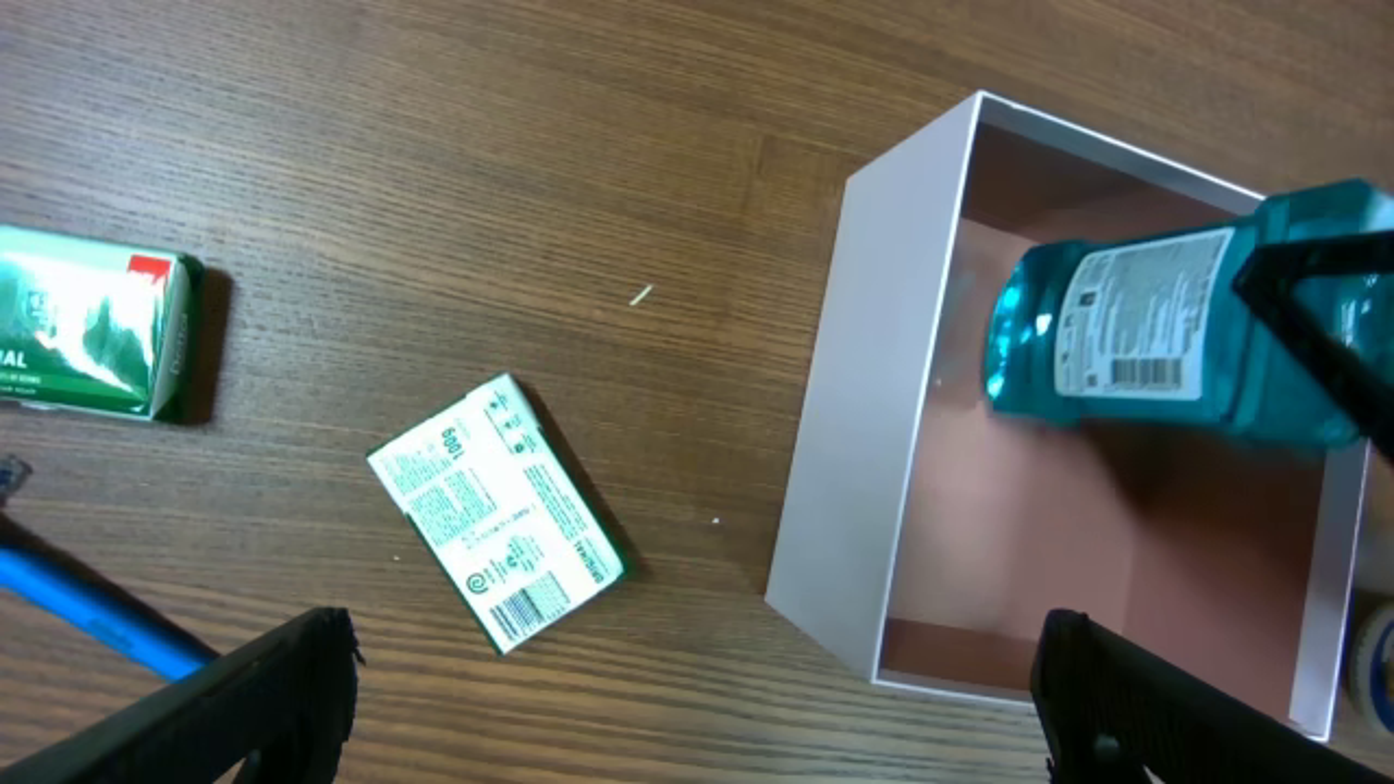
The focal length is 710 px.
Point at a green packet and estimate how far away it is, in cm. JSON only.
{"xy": [99, 297], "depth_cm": 22.0}
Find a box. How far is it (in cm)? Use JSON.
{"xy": [970, 521], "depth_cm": 32.4}
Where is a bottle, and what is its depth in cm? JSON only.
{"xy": [1129, 338], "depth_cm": 24.0}
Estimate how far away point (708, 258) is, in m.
0.298
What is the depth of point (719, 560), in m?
0.296
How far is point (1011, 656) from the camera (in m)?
0.296
